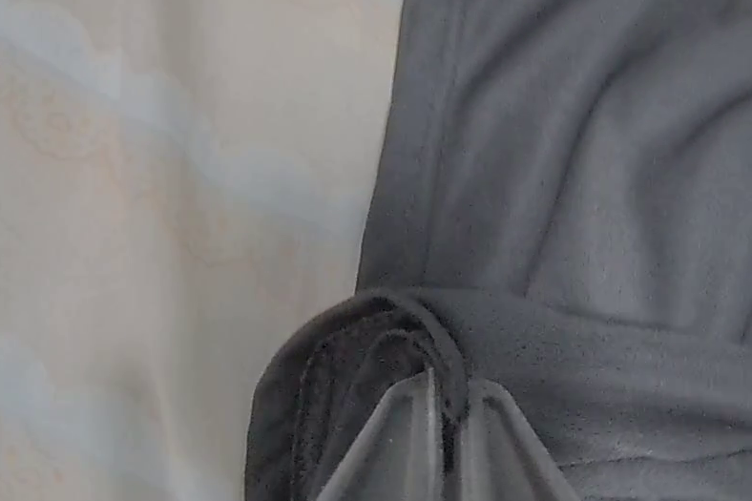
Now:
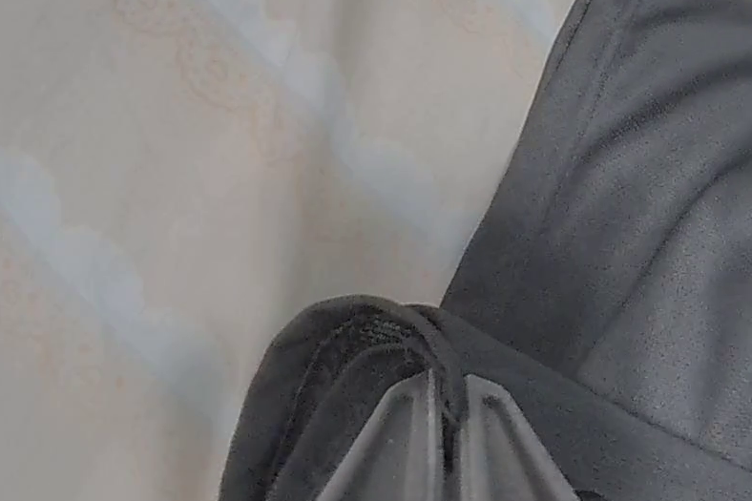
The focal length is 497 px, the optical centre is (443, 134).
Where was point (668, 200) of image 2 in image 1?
[561, 120]
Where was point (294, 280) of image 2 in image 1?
[191, 317]
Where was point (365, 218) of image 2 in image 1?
[248, 229]
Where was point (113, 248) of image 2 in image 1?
[5, 340]
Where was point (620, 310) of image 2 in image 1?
[543, 244]
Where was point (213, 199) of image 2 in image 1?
[87, 258]
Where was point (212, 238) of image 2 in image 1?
[98, 298]
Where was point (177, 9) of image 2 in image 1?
[1, 72]
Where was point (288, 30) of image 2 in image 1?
[118, 59]
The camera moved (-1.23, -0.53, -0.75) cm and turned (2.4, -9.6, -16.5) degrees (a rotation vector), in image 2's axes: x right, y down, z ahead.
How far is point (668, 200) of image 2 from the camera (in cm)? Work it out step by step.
Match in image 1: (561, 120)
Lens distortion: too large to triangulate
Estimated depth ≈ 14.6 cm
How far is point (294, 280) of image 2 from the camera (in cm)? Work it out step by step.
Match in image 1: (191, 317)
Lens distortion: too large to triangulate
Estimated depth ≈ 11.7 cm
